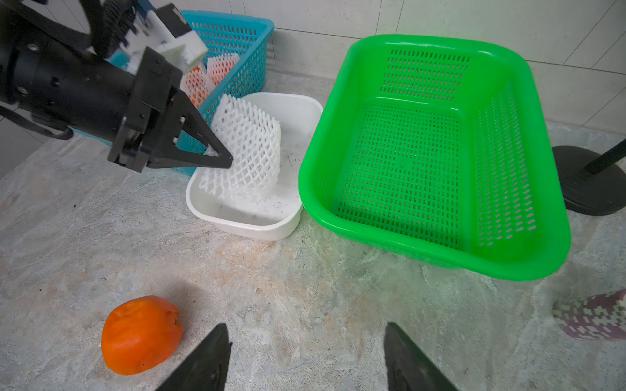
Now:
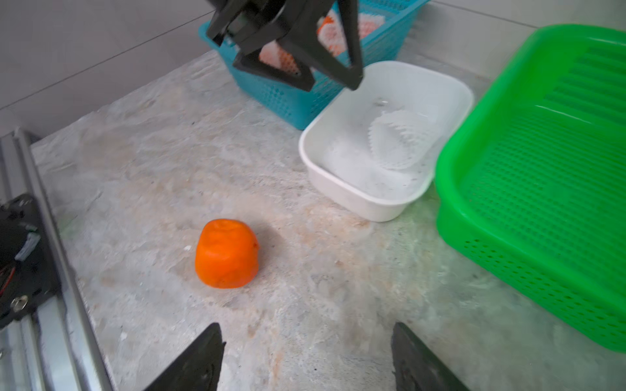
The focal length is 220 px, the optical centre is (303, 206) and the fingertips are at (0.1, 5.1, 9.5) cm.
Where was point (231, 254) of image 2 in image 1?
[141, 336]
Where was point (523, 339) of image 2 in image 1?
[405, 287]
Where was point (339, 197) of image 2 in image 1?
[241, 232]
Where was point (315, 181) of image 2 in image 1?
[216, 224]
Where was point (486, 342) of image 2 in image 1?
[382, 302]
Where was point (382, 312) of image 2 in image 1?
[304, 316]
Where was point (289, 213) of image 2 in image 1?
[202, 262]
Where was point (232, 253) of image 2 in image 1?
[142, 334]
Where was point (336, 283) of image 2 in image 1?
[260, 310]
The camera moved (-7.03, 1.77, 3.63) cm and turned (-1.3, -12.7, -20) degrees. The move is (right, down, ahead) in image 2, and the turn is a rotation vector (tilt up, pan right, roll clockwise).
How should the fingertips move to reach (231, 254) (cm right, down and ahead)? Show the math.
Match in image 1: (141, 336)
Lens distortion: small
With the camera's turn undone = (141, 336) rotated by (1.3, 12.7, 20) degrees = (180, 266)
Parallax in x = 180 - 231 = -51 px
Pixels from centre = 180 - 303 = -123 px
Depth = (focal length × move right - pixels from centre × move ahead) / parallax = (220 × (-7.03) - (-123) × 3.63) / (-51) = (-1546.6 - (-446.49)) / (-51) = -1100.11 / (-51) = 21.6 cm
Right of the camera ≈ -7.1 cm
Down from the camera ≈ 4.3 cm
Offset = (right, down, depth) - fingertips = (-7.1, 4.3, 21.6) - (0.1, 5.1, 9.5) = (-7.2, -0.8, 12.1) cm
Would closing now pinch that exact spot? no
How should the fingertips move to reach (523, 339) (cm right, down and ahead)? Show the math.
Match in image 1: (405, 287)
Lens distortion: small
With the camera's turn undone = (405, 287) rotated by (1.3, 12.7, 20) degrees = (430, 333)
Parallax in x = 430 - 523 = -93 px
Pixels from centre = 430 - 303 = 127 px
Depth = (focal length × move right - pixels from centre × move ahead) / parallax = (220 × (-7.03) - 127 × 3.63) / (-93) = (-1546.6 - 461.01) / (-93) = -2007.61 / (-93) = 21.6 cm
Right of the camera ≈ 21.7 cm
Down from the camera ≈ 12.1 cm
Offset = (right, down, depth) - fingertips = (21.7, 12.1, 21.6) - (0.1, 5.1, 9.5) = (21.6, 7.0, 12.1) cm
Would closing now pinch that exact spot? no
